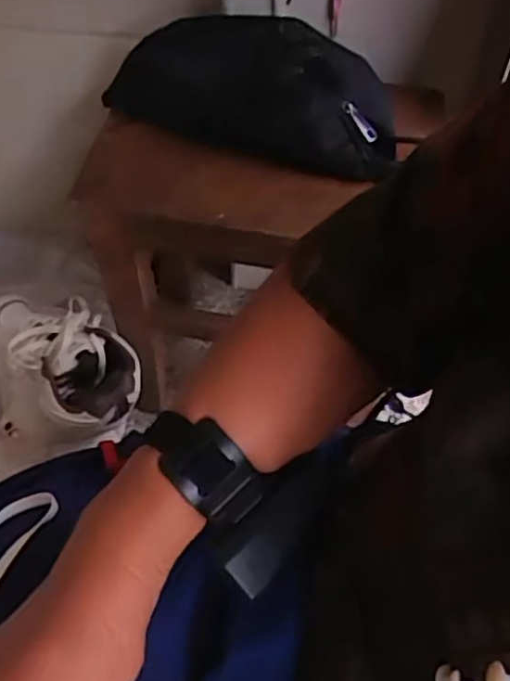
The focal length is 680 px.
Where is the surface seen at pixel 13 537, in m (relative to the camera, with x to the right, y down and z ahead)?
(-0.157, 0.127, 0.448)

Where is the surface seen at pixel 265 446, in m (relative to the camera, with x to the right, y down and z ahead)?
(0.006, 0.057, 0.370)

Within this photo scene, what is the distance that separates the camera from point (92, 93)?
35.46 inches

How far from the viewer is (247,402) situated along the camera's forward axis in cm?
36.6

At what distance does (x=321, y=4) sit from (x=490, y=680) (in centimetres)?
60.5

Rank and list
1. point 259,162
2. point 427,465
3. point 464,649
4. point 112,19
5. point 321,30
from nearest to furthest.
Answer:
point 464,649 → point 427,465 → point 259,162 → point 321,30 → point 112,19

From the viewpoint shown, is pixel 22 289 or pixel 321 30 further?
pixel 22 289

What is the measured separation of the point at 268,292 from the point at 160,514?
0.414 feet

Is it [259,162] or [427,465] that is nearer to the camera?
[427,465]

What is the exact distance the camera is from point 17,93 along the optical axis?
925 millimetres

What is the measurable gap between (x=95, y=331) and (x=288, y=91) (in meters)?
0.335

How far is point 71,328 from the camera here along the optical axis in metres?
0.754

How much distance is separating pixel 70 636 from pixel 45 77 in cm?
78.8

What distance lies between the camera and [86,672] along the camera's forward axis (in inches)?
12.13

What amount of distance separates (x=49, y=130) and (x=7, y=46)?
14.6cm

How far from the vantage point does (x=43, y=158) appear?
102.9 centimetres

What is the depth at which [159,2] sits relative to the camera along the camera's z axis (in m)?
0.809

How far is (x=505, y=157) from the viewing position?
0.852 feet

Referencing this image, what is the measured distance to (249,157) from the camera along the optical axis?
605 mm

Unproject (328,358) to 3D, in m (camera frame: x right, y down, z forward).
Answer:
(0.038, 0.009, 0.356)

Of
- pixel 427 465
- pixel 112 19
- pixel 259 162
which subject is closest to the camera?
pixel 427 465

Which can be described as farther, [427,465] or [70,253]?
[70,253]

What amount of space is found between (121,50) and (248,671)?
71.7 cm
